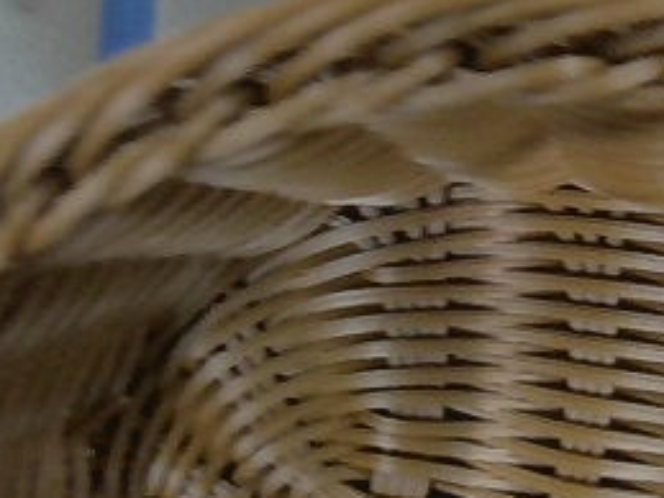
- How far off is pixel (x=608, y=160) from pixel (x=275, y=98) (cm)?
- 5.8 centimeters
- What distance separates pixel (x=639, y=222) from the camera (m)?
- 0.207 meters
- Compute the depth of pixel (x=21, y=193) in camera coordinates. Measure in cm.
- 16.2 centimeters
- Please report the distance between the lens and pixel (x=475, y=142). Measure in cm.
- 17.5 centimeters
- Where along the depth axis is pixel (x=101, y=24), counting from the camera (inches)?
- 9.0 inches
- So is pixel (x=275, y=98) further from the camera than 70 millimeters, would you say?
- Yep
